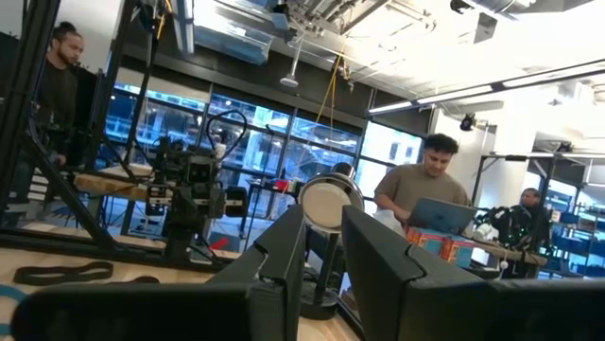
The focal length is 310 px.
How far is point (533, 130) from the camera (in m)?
4.182
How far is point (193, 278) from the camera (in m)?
0.685
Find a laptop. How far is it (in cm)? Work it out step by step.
Location: (440, 216)
Edge pixels: (413, 210), (470, 222)
Size in pixels = √((470 − 413)² + (222 − 210)²) = 58 px
Actual size ≈ 31.9 cm
Distance = focal length × actual size ÷ size in pixels = 310 × 31.9 ÷ 58 = 170.5 cm
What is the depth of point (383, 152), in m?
5.238
